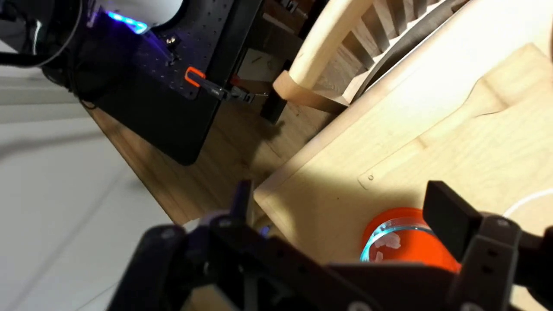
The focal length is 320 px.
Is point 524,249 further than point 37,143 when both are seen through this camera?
No

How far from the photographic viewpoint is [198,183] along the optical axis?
163.5 cm

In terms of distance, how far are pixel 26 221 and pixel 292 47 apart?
1.138 meters

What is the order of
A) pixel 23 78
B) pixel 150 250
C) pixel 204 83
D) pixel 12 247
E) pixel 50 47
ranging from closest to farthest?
1. pixel 150 250
2. pixel 204 83
3. pixel 50 47
4. pixel 12 247
5. pixel 23 78

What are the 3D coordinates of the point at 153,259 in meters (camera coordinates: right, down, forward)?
(-0.037, 0.031, 0.095)

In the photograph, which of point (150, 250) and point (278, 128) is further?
point (278, 128)

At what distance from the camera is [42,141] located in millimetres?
1377

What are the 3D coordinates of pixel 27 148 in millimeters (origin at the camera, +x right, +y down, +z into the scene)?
(-1033, -31, 1305)

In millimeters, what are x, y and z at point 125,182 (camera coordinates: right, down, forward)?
(-786, 133, 1632)

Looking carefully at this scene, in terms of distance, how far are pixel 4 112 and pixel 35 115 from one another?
115mm

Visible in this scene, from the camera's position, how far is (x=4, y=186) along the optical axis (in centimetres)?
114.6

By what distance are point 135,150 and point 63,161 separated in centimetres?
36.5

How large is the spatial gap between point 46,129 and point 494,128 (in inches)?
66.19

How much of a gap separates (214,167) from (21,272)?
32.41 inches

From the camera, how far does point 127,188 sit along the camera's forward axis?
160.6 centimetres

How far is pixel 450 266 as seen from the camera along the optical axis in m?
0.494

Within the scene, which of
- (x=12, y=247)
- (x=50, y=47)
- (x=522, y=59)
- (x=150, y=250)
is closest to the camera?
(x=150, y=250)

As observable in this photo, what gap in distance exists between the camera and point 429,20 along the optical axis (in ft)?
2.259

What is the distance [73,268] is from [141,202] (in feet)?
1.670

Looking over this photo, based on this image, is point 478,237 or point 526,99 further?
point 526,99

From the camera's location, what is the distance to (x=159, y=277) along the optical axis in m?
0.088

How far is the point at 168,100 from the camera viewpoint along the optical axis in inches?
27.14

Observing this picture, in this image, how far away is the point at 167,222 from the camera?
1687 millimetres
